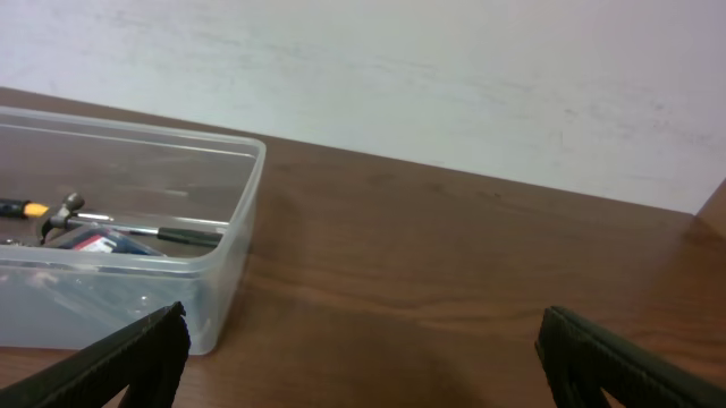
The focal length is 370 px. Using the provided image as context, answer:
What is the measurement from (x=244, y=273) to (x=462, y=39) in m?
0.41

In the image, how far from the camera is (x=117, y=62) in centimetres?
56.4

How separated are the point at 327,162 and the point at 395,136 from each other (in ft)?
0.38

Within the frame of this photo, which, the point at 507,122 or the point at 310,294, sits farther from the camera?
the point at 507,122

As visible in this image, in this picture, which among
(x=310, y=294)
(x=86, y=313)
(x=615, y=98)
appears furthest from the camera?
(x=615, y=98)

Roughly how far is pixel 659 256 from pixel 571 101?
0.796 feet

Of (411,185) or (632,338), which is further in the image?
(411,185)

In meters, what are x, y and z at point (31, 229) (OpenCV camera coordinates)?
(-0.308, 0.025, 0.342)

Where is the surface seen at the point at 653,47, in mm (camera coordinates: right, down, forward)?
(396, -209, 491)

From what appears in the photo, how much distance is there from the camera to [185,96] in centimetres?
58.1

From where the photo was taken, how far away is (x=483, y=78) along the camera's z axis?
525 millimetres

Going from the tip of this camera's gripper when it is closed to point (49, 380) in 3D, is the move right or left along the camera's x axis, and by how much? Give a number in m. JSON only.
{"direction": "left", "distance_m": 0.049}

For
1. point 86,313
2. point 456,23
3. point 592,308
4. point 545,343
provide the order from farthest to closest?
point 456,23 → point 592,308 → point 86,313 → point 545,343

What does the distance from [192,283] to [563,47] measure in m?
0.54

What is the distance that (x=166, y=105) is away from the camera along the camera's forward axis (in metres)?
0.59

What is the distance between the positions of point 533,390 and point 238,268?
25.8 centimetres

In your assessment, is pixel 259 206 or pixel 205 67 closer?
pixel 259 206

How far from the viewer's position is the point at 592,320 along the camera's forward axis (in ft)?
1.18

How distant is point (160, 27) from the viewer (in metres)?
0.53

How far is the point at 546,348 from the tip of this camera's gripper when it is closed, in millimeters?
47

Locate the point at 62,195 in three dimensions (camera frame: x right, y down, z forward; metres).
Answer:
(-0.303, -0.007, 0.372)

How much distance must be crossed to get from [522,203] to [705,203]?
325 millimetres

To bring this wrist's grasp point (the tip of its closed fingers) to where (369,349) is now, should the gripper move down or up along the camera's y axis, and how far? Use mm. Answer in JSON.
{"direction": "down", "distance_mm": 82}

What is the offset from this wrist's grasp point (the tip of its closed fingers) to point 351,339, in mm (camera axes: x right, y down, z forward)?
(-7, 76, 202)

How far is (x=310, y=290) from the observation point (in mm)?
335

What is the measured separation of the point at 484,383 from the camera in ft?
0.92

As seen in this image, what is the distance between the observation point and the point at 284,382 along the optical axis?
0.842ft
